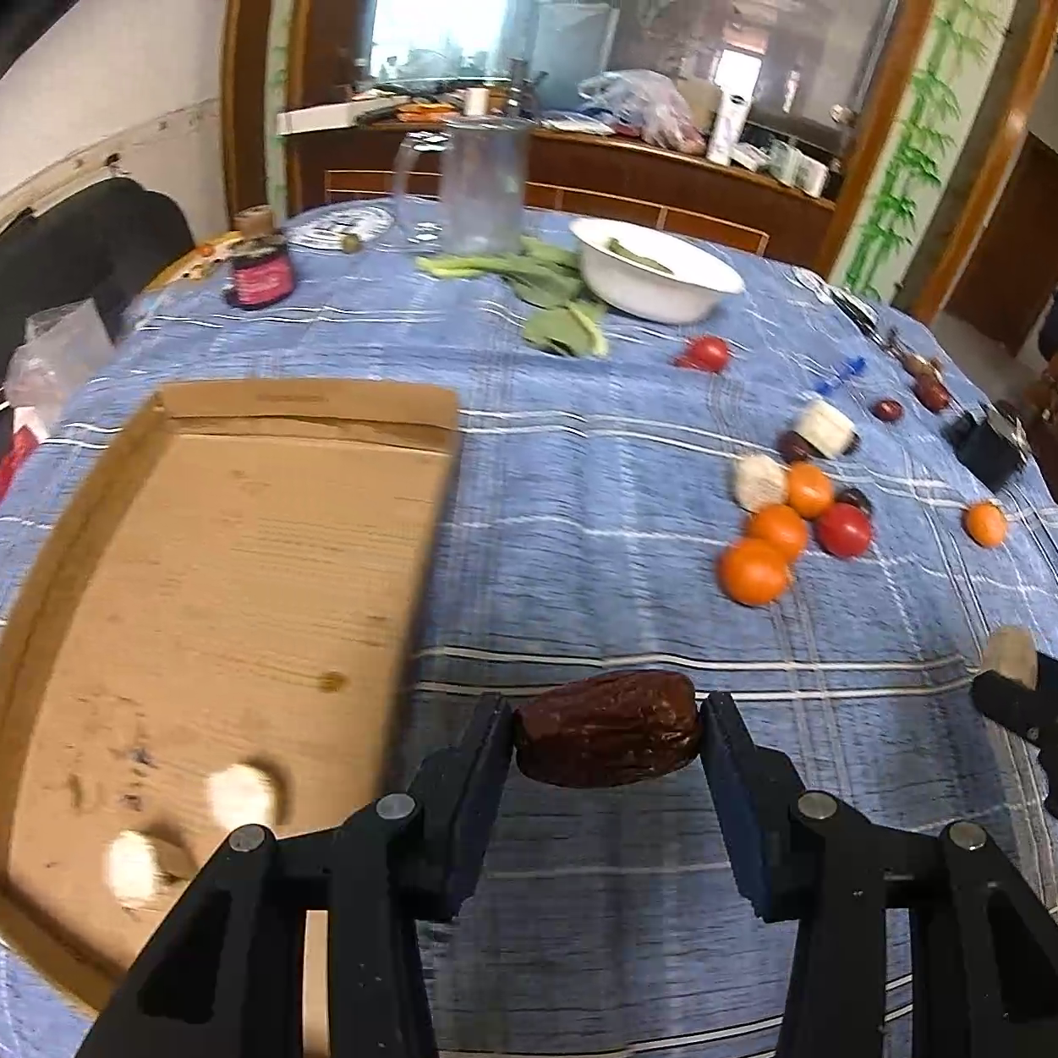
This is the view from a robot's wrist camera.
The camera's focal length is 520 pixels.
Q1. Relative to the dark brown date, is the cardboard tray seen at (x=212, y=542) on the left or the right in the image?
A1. left

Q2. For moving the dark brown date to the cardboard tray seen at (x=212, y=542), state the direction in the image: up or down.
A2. up

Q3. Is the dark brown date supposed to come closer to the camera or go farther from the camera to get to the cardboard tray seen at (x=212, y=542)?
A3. farther

